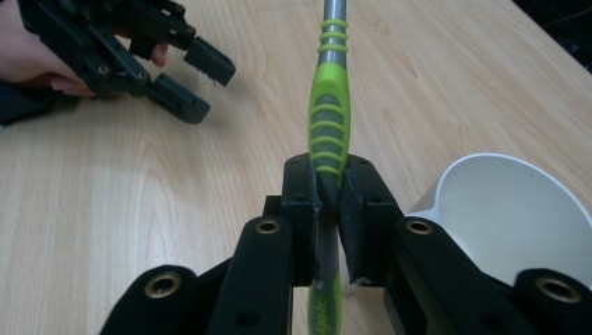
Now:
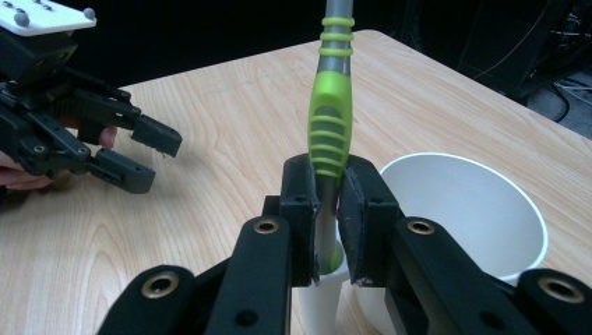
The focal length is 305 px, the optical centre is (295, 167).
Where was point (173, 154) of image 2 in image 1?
[224, 83]
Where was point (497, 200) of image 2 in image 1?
[556, 216]
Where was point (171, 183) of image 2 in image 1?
[216, 111]
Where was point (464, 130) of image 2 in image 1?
[529, 107]
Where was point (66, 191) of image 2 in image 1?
[115, 101]
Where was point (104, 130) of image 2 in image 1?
[156, 46]
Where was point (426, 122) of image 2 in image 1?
[490, 89]
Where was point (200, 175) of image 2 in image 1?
[246, 107]
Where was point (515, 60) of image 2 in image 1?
out of view
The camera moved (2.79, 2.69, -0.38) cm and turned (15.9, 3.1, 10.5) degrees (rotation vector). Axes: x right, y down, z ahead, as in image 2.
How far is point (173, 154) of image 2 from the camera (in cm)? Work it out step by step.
In image 1: (224, 83)
Lens distortion: small
Corrected for the turn = (224, 83) rotated by (-15.9, -3.1, -10.5) degrees = (203, 184)
Disparity in x = 203 - 173 = 30 px
Pixels from centre = 203 - 295 = -92 px
Depth = (focal length * move right - pixels from centre * move ahead) / disparity = (305 * 2.79 - (-92) * (-0.38)) / 30 = (850.95 - 34.96) / 30 = 815.99 / 30 = 27.2 cm
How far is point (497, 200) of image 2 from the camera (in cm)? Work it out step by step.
In image 1: (556, 216)
Lens distortion: small
Corrected for the turn = (556, 216) rotated by (-15.9, -3.1, -10.5) degrees = (556, 254)
Disparity in x = 556 - 497 = 59 px
Pixels from centre = 556 - 295 = 261 px
Depth = (focal length * move right - pixels from centre * move ahead) / disparity = (305 * 2.79 - 261 * (-0.38)) / 59 = (850.95 - (-99.18)) / 59 = 950.13 / 59 = 16.1 cm
